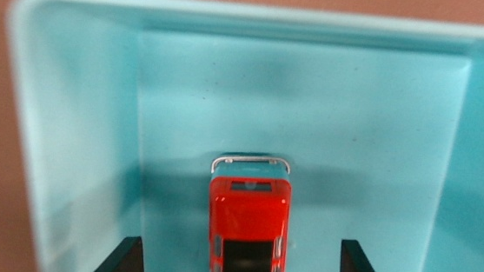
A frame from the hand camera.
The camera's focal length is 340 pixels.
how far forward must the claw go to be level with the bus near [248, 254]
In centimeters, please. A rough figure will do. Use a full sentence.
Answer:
The remaining forward travel before the fingers are even with the bus near [248, 254] is 2 centimeters.
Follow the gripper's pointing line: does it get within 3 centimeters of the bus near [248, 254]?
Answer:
yes
